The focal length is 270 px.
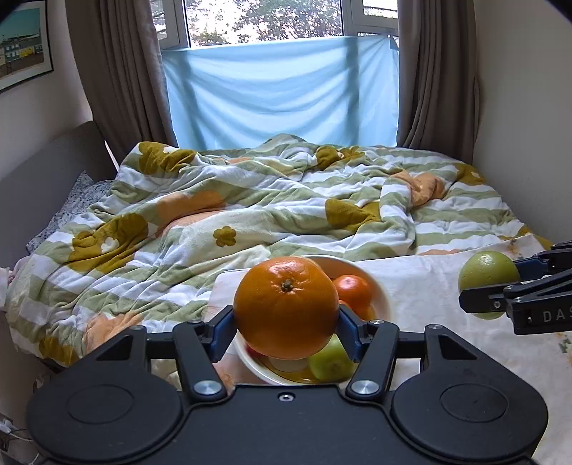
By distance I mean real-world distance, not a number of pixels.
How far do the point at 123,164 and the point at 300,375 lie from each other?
1.04 metres

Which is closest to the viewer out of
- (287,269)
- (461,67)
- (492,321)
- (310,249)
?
(287,269)

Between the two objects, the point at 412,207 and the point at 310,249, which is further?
the point at 412,207

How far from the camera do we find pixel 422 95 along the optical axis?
1056mm

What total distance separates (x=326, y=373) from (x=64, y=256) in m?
0.83

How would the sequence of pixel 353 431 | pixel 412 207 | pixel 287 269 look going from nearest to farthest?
pixel 353 431 < pixel 287 269 < pixel 412 207

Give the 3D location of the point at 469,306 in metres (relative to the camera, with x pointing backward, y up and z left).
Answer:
(-0.162, -0.042, -0.137)

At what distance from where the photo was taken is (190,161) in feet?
2.98

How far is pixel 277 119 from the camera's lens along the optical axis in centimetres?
135.4

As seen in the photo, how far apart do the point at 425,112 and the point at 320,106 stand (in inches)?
22.71

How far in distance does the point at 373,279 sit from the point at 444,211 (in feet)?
2.15

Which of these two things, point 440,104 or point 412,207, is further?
point 440,104

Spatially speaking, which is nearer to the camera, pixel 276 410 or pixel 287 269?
pixel 276 410

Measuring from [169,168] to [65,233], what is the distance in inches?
18.20

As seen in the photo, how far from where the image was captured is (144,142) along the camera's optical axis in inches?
37.44

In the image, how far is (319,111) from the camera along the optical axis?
1.32 meters

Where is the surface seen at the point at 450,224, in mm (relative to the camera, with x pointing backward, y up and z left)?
(-748, 85, -534)

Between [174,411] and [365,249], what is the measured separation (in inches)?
23.07

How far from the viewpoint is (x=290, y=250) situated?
0.71 m

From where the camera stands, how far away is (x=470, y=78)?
88.8 cm

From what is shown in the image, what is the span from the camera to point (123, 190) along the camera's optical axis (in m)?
0.87

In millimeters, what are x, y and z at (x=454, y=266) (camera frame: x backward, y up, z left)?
(-376, -27, -276)

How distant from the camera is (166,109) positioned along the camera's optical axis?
3.777ft
